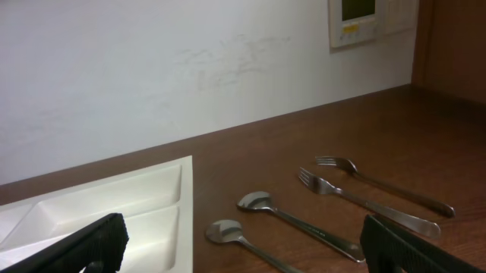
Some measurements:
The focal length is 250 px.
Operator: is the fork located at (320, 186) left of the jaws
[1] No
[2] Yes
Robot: 1
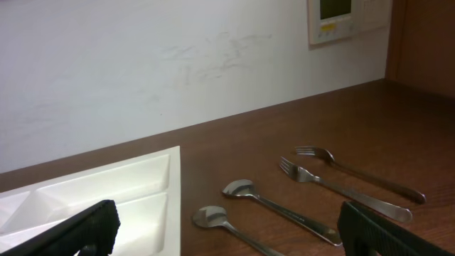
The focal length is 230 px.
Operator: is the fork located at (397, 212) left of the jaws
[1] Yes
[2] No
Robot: 2
